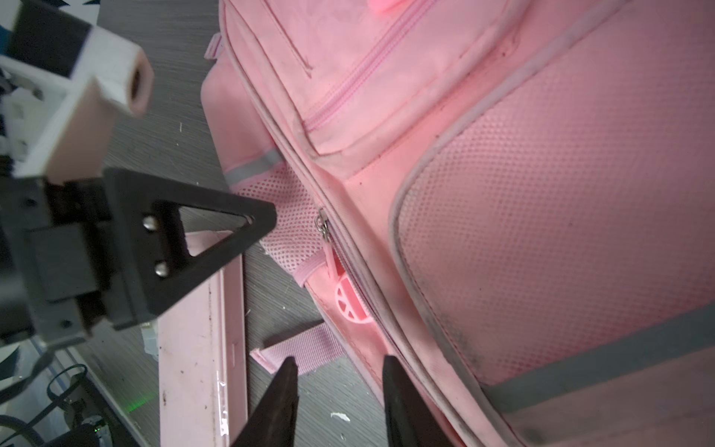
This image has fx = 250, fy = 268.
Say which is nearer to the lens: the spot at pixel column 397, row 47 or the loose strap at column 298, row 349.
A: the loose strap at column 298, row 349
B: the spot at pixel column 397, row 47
B
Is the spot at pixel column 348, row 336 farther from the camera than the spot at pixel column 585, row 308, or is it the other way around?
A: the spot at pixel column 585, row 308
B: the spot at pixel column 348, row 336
B
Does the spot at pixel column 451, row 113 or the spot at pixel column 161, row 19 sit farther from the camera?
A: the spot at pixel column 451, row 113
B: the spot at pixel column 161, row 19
B
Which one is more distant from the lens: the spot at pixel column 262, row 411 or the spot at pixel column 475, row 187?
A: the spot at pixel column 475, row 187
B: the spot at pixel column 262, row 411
A
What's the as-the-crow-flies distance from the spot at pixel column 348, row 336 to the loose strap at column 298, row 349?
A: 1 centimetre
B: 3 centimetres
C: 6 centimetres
C
